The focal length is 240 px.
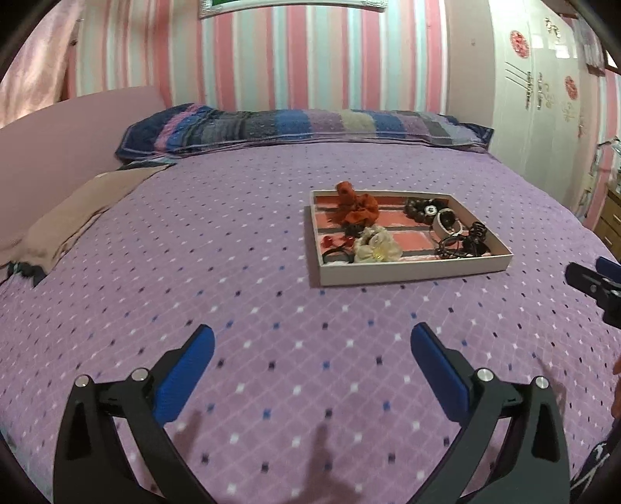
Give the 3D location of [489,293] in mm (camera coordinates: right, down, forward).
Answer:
(259, 57, 274)

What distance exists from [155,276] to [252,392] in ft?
0.812

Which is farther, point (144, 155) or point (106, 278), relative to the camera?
point (144, 155)

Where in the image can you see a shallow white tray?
(415, 273)

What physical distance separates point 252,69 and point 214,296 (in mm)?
1734

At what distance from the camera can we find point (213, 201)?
21.53 inches

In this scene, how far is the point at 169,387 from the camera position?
6.3 centimetres

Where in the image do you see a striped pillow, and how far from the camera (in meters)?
(303, 126), 1.030 meters

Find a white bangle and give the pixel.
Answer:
(446,227)

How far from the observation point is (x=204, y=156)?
0.975 m

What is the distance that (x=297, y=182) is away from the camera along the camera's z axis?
605 millimetres

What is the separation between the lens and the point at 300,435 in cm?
15.9

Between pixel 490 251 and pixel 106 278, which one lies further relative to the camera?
pixel 490 251

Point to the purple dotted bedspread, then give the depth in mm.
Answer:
(233, 271), 330 mm

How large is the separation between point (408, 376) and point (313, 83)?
1.797 m

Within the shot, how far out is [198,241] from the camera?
397mm

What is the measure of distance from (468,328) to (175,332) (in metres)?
0.350

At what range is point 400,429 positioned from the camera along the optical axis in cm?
15.5

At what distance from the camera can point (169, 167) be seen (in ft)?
2.892

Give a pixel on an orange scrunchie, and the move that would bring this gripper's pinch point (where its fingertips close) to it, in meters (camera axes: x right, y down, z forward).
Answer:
(355,207), offset (0.080, -0.118, 0.290)

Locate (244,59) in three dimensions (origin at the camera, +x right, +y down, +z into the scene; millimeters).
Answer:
(-477, -1401, 1239)

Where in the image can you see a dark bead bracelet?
[421, 207]

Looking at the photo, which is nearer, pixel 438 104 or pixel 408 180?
pixel 408 180
